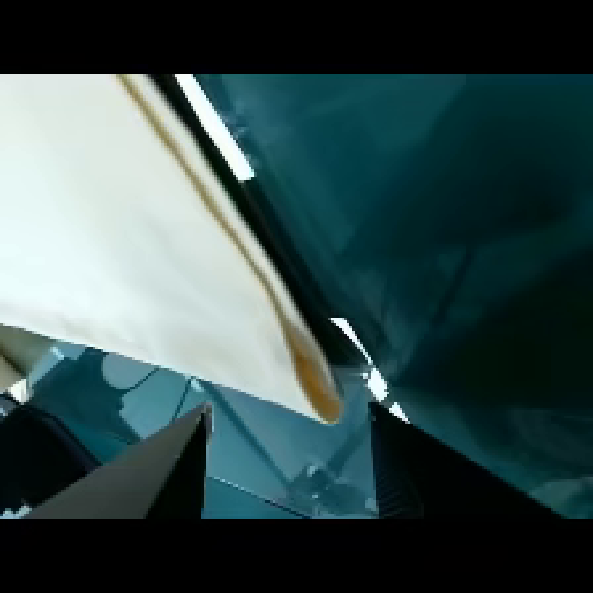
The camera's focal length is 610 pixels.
Query: Tell me whether pixel (520, 401) is closer to the camera than pixel (181, 387). True or false?
Result: True
Query: How far back from the lens is pixel (268, 475)? I need it in cm. Digits only.
Result: 26.9
Query: Please determine how far apart pixel (75, 141) and pixel (477, 263) are. I need it in cm. Digits only.
Result: 11.1
